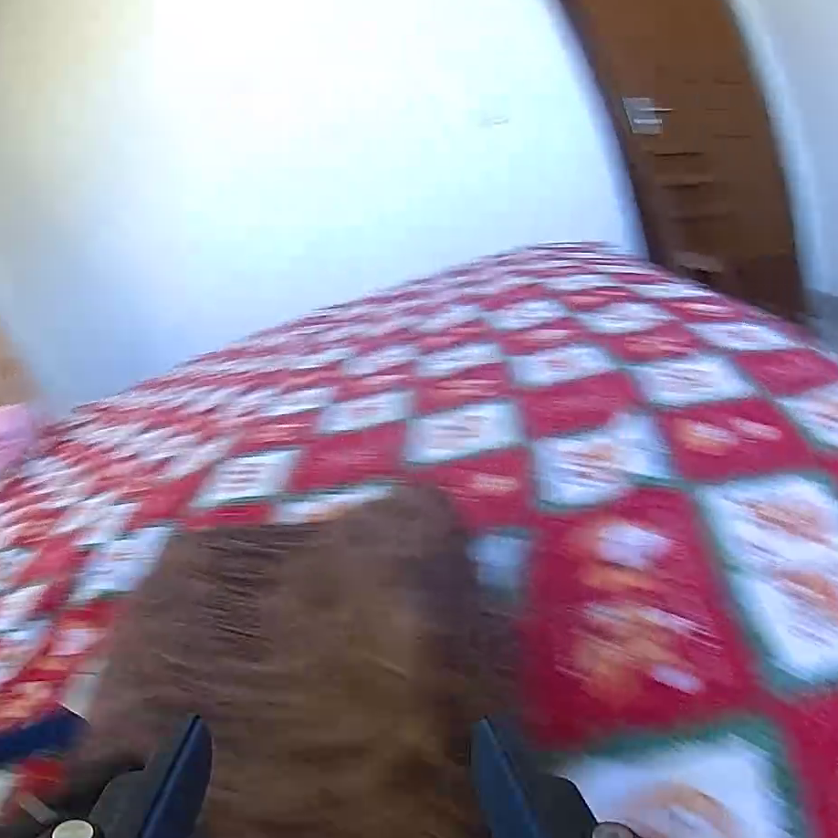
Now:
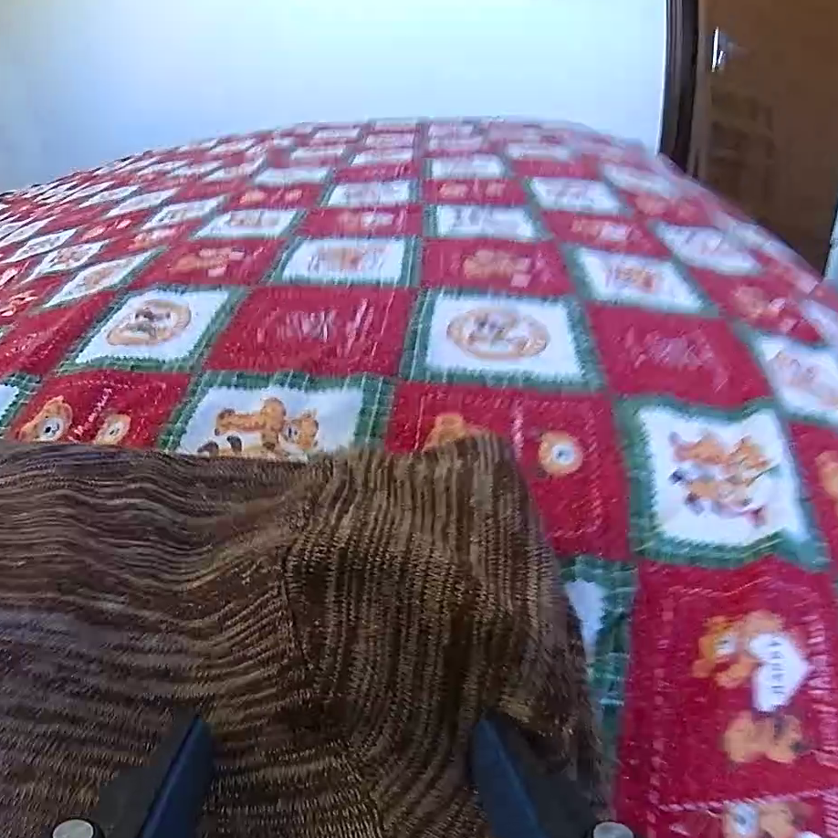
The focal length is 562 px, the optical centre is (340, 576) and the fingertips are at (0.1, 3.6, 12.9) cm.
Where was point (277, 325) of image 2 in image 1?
[326, 461]
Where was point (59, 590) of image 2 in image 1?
[229, 614]
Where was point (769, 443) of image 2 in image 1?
[642, 432]
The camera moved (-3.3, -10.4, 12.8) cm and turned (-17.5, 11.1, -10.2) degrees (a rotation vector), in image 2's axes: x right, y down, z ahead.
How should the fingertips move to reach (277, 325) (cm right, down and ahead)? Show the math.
In image 1: (326, 461)
Lens distortion: too large to triangulate
Depth ≈ 27.8 cm
Right of the camera ≈ -3.4 cm
Down from the camera ≈ -13.4 cm
Offset = (right, down, depth) - fingertips = (-3.4, -13.4, 27.8) - (0.1, 3.6, 12.9) = (-3.5, -17.0, 14.9) cm
If I closed now, would that point be between the fingertips? no
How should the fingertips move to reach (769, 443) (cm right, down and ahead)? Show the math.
In image 1: (642, 432)
Lens distortion: too large to triangulate
Depth ≈ 19.4 cm
Right of the camera ≈ 19.4 cm
Down from the camera ≈ -6.0 cm
Offset = (right, down, depth) - fingertips = (19.4, -6.0, 19.4) - (0.1, 3.6, 12.9) = (19.3, -9.6, 6.5) cm
If I closed now, would that point be between the fingertips? no
